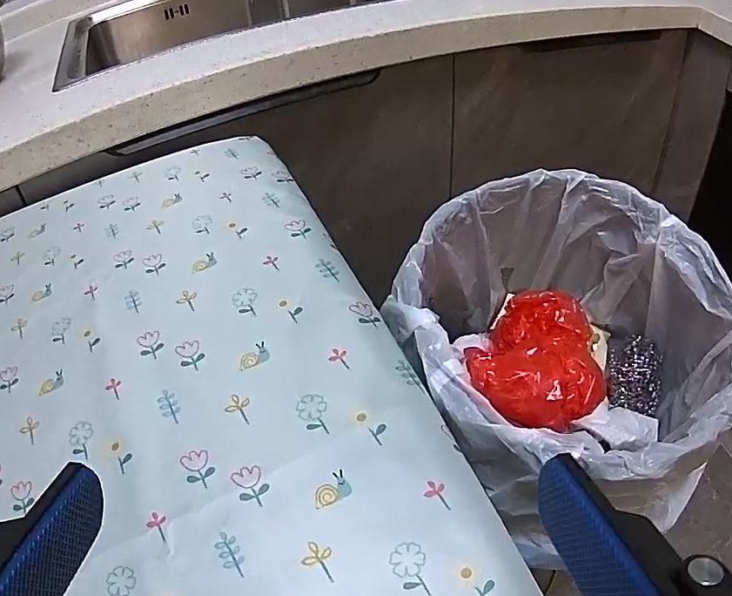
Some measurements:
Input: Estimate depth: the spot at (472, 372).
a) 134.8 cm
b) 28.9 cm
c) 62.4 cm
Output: b
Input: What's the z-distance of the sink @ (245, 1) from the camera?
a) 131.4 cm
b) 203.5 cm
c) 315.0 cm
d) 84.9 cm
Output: d
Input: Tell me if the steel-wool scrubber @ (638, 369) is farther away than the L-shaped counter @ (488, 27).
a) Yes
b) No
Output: b
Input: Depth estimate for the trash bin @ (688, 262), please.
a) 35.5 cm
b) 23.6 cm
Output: a
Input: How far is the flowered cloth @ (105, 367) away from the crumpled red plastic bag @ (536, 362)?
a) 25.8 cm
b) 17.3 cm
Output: a
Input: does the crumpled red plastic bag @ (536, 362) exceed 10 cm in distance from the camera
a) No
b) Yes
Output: b
